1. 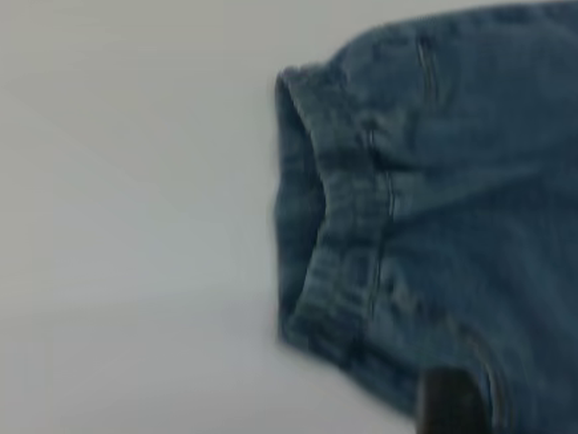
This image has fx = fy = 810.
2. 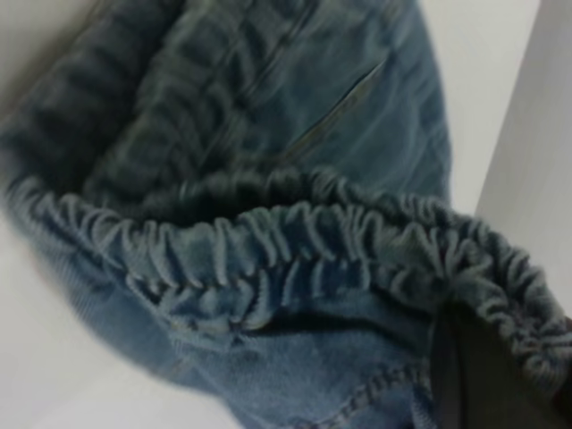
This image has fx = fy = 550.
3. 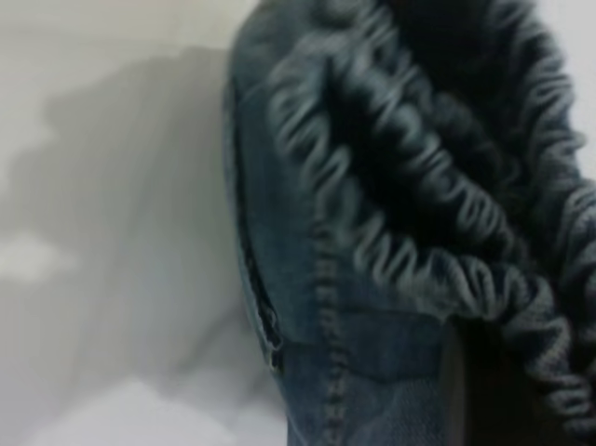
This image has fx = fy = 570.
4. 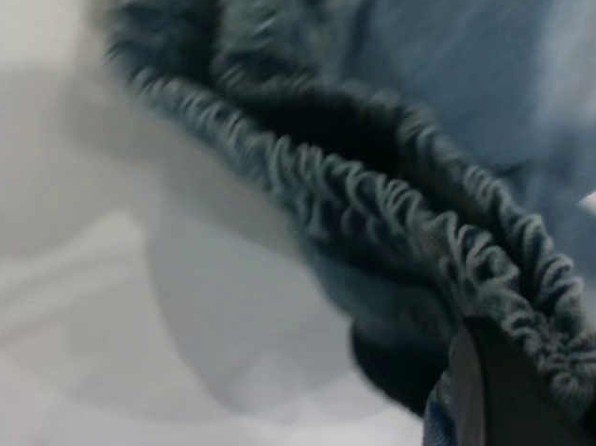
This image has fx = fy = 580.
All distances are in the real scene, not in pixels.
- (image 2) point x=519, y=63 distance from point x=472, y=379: 42.3cm
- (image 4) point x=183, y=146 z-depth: 21.9cm
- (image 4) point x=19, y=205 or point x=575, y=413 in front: point x=575, y=413
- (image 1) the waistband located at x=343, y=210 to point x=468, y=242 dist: 8.4cm
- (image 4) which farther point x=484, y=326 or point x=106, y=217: point x=106, y=217
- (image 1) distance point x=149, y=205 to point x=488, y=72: 26.7cm
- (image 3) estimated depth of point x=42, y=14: 29.6cm
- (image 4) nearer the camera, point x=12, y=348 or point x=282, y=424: point x=12, y=348
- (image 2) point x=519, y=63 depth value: 45.5cm
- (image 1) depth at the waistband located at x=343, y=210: 53.5cm
